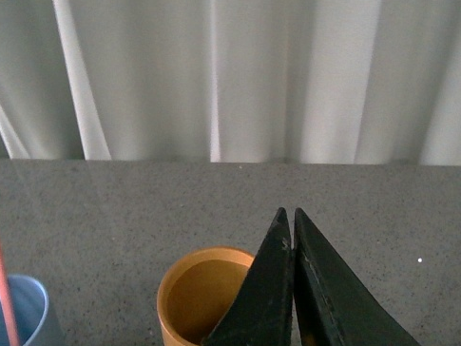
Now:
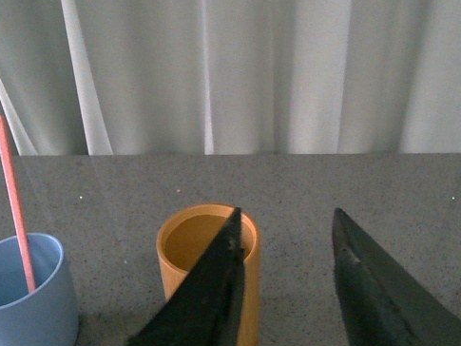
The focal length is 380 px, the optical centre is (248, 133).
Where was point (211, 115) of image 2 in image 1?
[218, 121]
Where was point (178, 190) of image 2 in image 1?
[181, 204]
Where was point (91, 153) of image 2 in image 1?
[88, 158]
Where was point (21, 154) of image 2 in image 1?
[12, 157]
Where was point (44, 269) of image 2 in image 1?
[30, 313]
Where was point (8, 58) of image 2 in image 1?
out of view
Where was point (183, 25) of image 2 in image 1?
[189, 22]
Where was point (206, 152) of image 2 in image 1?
[212, 159]
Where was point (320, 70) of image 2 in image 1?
[340, 76]
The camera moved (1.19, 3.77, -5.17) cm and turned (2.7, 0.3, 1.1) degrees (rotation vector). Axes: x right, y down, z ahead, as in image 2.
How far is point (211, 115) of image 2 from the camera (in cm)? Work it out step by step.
Match in image 1: (218, 121)
Lens distortion: small
Corrected for the turn = (218, 121) rotated by (-2.7, -0.3, -1.1) degrees = (216, 140)
Disparity in y = 140 - 115 = 25 px
Pixels from centre = 140 - 133 = 7 px
Depth = (focal length * move down - pixels from centre * move ahead) / disparity = (380 * 3.77 - 7 * (-5.17)) / 25 = (1432.6 - (-36.19)) / 25 = 1468.79 / 25 = 58.8 cm
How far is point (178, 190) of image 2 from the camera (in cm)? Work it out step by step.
Match in image 1: (181, 204)
Lens distortion: small
Corrected for the turn = (181, 204) rotated by (-2.7, -0.3, -1.1) degrees = (180, 224)
Disparity in y = 224 - 190 = 34 px
Pixels from centre = 224 - 133 = 91 px
Depth = (focal length * move down - pixels from centre * move ahead) / disparity = (380 * 3.77 - 91 * (-5.17)) / 34 = (1432.6 - (-470.47)) / 34 = 1903.07 / 34 = 56.0 cm
